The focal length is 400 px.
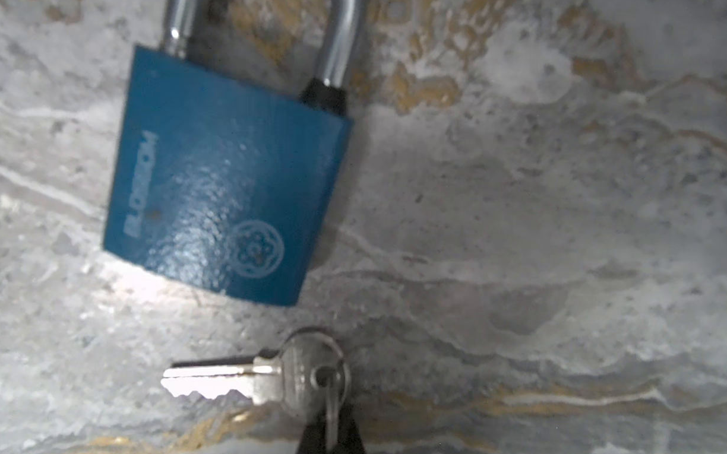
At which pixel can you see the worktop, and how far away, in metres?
(645, 270), 0.089 metres

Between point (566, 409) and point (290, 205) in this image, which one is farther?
point (566, 409)

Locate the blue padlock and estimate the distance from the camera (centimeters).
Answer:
(224, 178), 6.3 centimeters

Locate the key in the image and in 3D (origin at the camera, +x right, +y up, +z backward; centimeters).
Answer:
(250,381), at (-2.7, -3.3, -9.1)

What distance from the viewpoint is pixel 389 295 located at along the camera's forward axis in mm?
87

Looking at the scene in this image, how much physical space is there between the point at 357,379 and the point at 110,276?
0.193 feet

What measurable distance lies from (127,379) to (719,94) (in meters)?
0.134

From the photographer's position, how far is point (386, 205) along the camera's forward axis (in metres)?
0.081

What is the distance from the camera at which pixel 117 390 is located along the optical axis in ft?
0.297

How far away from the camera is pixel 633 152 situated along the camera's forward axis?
0.081 m

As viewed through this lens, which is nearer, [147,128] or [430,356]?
[147,128]

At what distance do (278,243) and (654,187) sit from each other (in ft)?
0.244

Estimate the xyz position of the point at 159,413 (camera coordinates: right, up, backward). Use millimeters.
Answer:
(-49, -42, -93)

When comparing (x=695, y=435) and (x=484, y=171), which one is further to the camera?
(x=695, y=435)

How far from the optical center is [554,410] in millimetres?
98

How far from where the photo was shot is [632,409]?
3.90 inches

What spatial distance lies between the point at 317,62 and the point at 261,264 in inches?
1.32

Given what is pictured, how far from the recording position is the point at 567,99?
0.254 feet

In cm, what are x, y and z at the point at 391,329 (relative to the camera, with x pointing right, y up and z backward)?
(0.6, -2.1, -8.9)

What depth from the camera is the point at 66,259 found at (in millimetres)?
80
